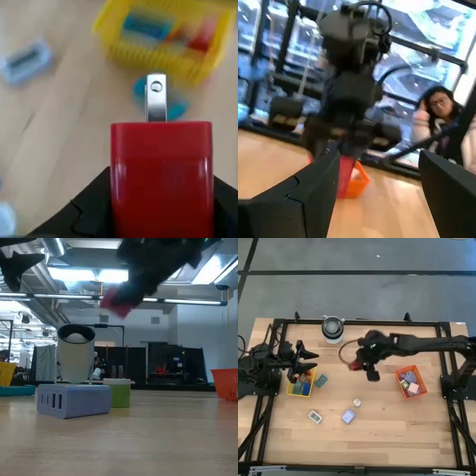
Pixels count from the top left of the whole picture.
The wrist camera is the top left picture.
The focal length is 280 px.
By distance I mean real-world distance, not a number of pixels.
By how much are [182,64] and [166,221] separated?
10.83 inches

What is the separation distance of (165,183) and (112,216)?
1.7 cm

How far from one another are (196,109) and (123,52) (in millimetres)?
113

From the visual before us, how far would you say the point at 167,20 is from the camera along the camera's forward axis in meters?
0.398

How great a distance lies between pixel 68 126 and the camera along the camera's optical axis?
325 mm

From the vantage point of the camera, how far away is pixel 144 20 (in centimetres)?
39.5

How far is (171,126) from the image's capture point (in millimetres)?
74

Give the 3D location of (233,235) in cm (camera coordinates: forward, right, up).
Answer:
(6.3, 2.7, -2.7)

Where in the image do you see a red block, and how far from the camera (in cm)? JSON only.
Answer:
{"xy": [162, 197], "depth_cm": 7.2}

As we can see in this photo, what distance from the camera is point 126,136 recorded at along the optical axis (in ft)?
0.246

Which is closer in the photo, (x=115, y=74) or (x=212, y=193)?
(x=212, y=193)

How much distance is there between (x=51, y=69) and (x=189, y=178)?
32.5cm

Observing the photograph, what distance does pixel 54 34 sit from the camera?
0.402m

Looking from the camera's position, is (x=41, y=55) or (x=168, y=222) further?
(x=41, y=55)

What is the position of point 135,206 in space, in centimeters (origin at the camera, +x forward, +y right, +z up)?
(7.2, 0.4, -2.3)

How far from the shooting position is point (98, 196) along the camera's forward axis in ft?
0.254

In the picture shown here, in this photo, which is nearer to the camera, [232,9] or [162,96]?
[162,96]

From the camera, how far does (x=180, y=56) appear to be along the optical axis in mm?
315
